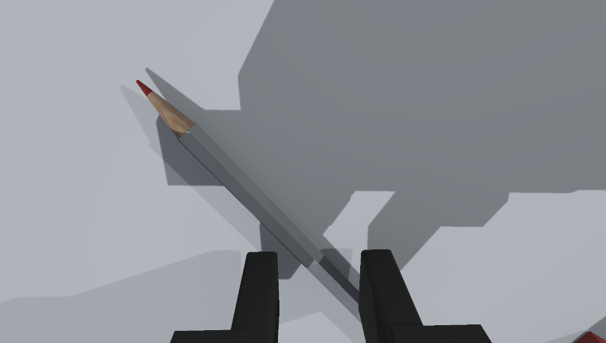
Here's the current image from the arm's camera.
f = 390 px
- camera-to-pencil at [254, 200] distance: 107 millimetres.
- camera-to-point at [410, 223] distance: 117 millimetres.
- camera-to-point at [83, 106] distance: 103 millimetres.
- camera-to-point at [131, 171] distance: 111 millimetres.
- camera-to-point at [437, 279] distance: 125 millimetres.
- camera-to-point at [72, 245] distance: 121 millimetres.
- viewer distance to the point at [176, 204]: 115 millimetres.
